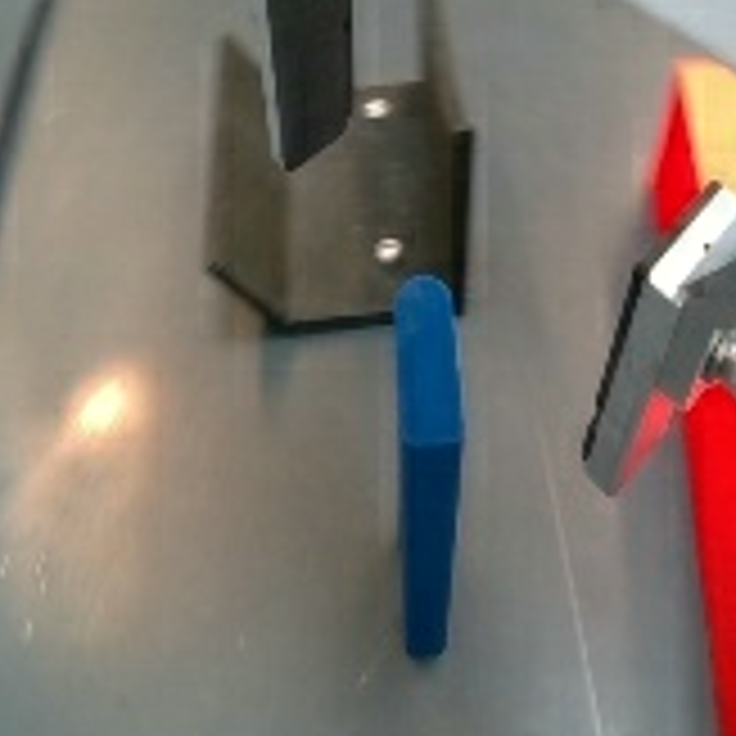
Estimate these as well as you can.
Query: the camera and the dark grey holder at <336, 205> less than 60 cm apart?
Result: Yep.
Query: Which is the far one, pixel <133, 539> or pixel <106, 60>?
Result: Pixel <106, 60>.
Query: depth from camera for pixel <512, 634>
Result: 24.3 cm.
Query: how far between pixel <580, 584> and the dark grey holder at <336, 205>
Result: 17.2 cm.
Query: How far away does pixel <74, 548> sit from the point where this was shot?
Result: 26.8 cm.
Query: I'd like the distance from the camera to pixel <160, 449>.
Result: 28.7 cm.
